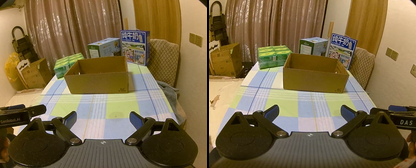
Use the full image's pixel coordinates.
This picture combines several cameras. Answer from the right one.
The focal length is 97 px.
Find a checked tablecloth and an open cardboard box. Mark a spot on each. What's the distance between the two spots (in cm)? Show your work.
Checked tablecloth: pixel (312, 106), depth ~ 43.6 cm
Open cardboard box: pixel (313, 78), depth ~ 46.8 cm
Offset in the image plane ~ 12.6 cm
Depth offset = 46.8 - 43.6 = 3.2 cm
Straight-line distance = sqrt(offset in the image plane**2 + depth offset**2) = sqrt(12.6**2 + 3.2**2) = 13.0 cm
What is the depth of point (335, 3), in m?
0.898
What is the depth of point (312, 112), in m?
0.405
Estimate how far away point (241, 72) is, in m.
1.184
